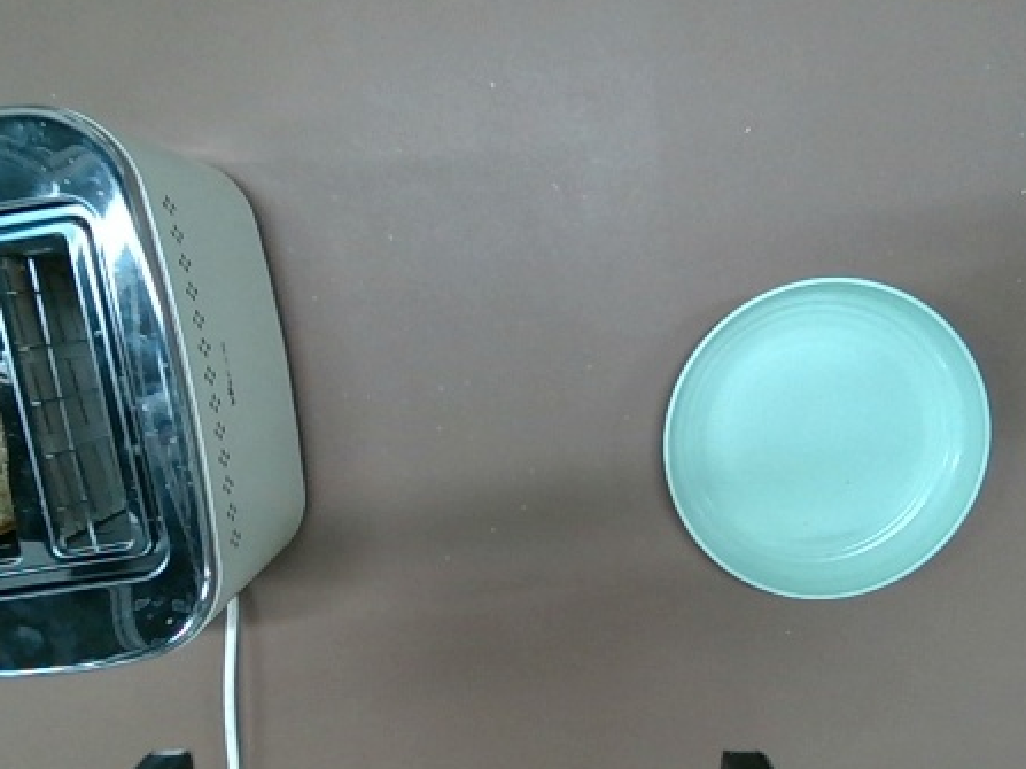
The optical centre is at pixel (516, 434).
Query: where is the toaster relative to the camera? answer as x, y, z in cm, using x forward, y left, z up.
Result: 37.3, 17.6, 7.4
